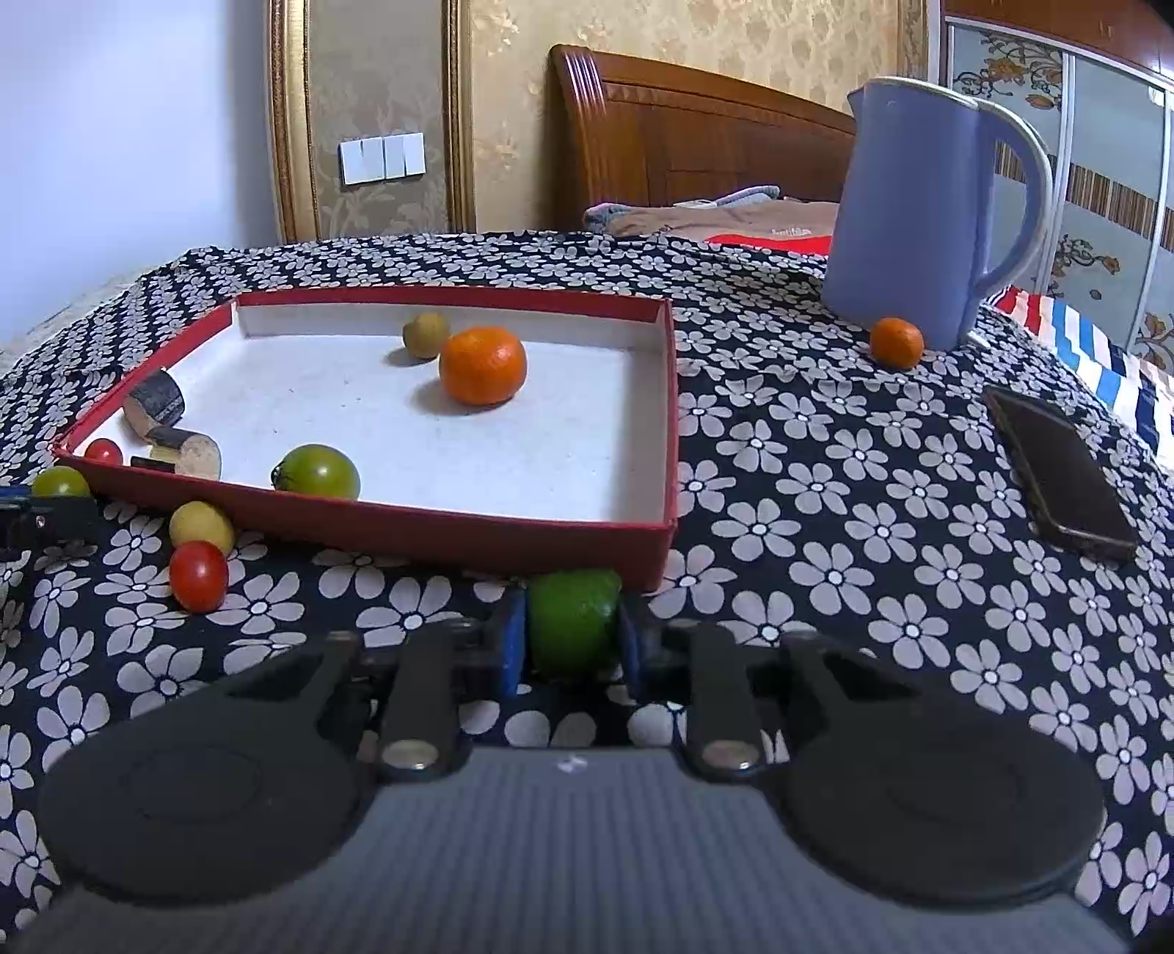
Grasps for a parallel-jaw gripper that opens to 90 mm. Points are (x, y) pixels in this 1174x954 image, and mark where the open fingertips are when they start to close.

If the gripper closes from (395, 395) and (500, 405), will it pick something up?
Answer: No

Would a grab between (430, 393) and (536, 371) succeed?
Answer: Yes

